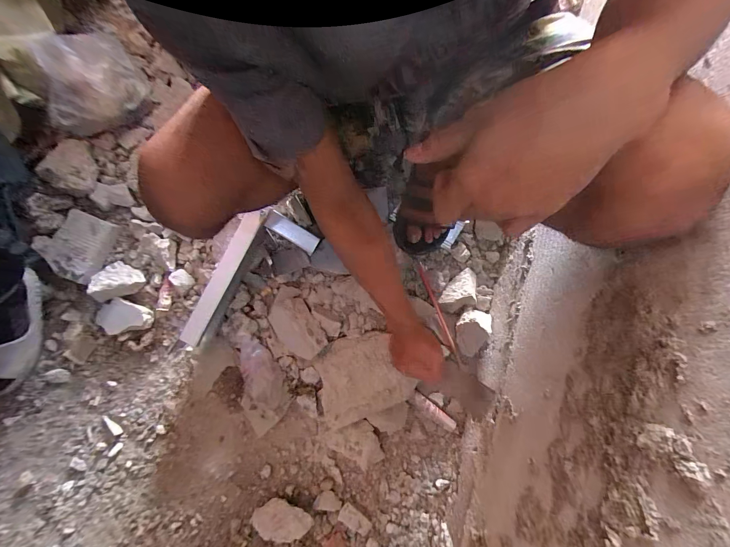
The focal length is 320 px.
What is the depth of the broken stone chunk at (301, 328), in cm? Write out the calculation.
Opposite edges: (276, 294), (316, 356)
Actual span ~ 14.2 cm
Span in the image = sqrt((316 - 276)**2 + (356 - 294)**2) = 74 px
Depth = focal length * actual span / span in the image = 320 * 14.2 / 74 = 61.4 cm
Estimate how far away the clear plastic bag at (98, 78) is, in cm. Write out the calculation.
Opposite edges: (47, 86), (150, 86)
Actual span ~ 20.7 cm
Span in the image = 150 - 47 = 103 px
Depth = focal length * actual span / span in the image = 320 * 20.7 / 103 = 64.3 cm
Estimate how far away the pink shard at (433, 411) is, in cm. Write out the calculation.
Opposite edges: (413, 396), (457, 430)
Actual span ~ 10.9 cm
Span in the image = sqrt((457 - 413)**2 + (430 - 396)**2) = 56 px
Depth = focal length * actual span / span in the image = 320 * 10.9 / 56 = 62.3 cm
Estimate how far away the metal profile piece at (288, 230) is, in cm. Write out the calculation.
Opposite edges: (266, 216), (316, 248)
Actual span ~ 11.4 cm
Span in the image = sqrt((316 - 266)**2 + (248 - 216)**2) = 59 px
Depth = focal length * actual span / span in the image = 320 * 11.4 / 59 = 61.8 cm
